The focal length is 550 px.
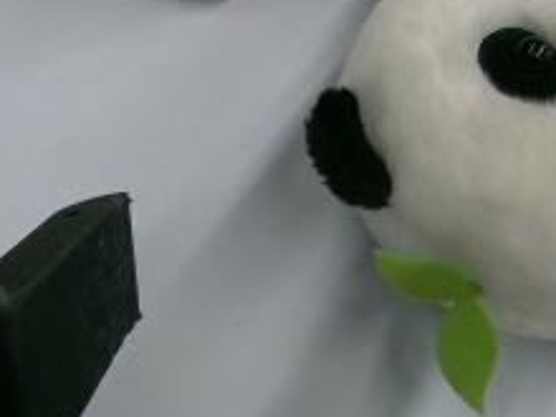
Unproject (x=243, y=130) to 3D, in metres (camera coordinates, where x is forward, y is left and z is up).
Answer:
(0.245, 0.015, 0.035)

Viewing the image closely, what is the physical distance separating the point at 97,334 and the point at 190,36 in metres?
0.21

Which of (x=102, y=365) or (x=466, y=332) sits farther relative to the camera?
(x=466, y=332)

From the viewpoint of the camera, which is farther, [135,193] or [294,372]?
[135,193]

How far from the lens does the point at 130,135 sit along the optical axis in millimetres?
239

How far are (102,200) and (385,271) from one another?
8.9cm

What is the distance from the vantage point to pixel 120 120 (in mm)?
242

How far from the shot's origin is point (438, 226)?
15.1 centimetres

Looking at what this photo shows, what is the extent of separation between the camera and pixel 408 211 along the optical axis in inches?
6.10

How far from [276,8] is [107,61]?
9.1 cm

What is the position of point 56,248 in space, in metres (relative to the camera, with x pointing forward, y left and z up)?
(0.079, 0.031, -0.006)

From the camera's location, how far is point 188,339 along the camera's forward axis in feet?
0.65

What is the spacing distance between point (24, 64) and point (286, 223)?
142 mm

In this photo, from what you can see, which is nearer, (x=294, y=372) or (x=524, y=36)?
(x=524, y=36)

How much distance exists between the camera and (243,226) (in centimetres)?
22.2

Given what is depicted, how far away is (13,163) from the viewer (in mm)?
228

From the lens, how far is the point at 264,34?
0.901ft

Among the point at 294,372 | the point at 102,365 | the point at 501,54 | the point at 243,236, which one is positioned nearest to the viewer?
the point at 102,365

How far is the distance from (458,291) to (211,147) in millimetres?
125

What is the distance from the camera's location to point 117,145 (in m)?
0.23

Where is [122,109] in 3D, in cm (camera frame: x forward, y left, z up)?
(24.5, 6.8, 4.4)

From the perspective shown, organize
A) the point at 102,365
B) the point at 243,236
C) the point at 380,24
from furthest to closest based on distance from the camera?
the point at 243,236 > the point at 380,24 > the point at 102,365

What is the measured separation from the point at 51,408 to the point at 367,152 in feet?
0.35
